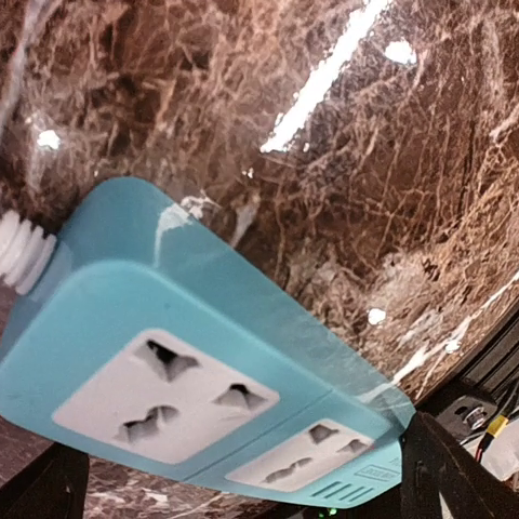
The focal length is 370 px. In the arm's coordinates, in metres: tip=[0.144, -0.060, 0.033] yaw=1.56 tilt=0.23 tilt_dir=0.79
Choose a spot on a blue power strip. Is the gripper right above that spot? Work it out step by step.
Blue power strip: at (154, 354)
Where the gripper would land: (227, 457)
Error right in the image ≈ -0.013 m
Error up in the image ≈ 0.051 m
Image right, in the arm's axes = (cos(yaw), sin(yaw)) = (cos(1.56), sin(1.56)) = (0.011, 1.000)
Image up, in the arm's axes = (-sin(yaw), cos(yaw)) = (-1.000, 0.011)
Move = error right · image right + error up · image up = -0.013 · (0.011, 1.000) + 0.051 · (-1.000, 0.011) = (-0.051, -0.012) m
Target = tip + move = (0.144, -0.060) + (-0.051, -0.012) = (0.093, -0.072) m
Length of the move = √((-0.051)² + (-0.012)²) = 0.052 m
Lined up (within 0.02 m)? 0.052 ≥ 0.02, so no
